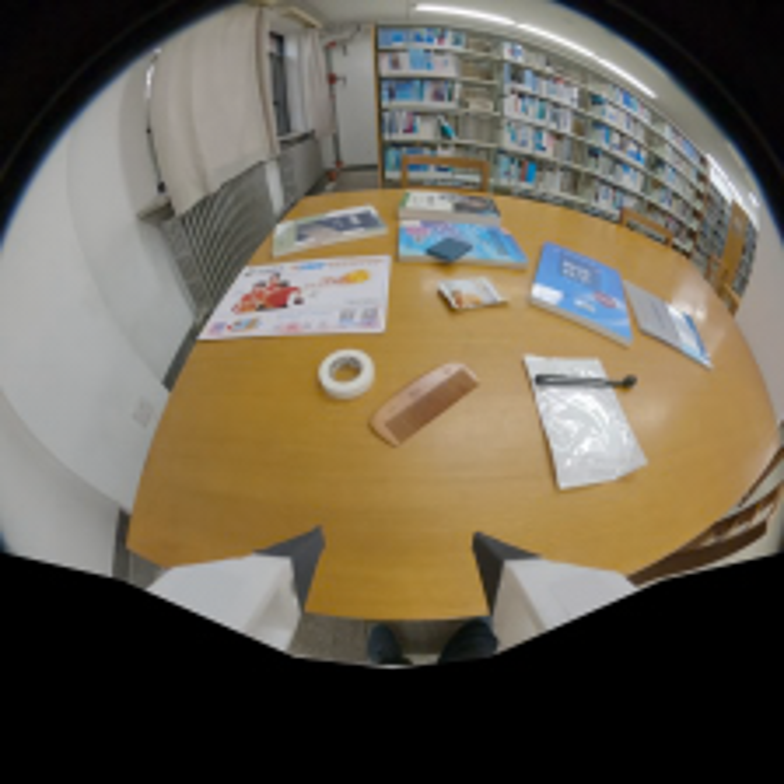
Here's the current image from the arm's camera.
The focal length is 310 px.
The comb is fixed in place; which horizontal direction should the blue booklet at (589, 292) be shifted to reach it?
left
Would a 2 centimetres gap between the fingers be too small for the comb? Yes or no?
Yes.
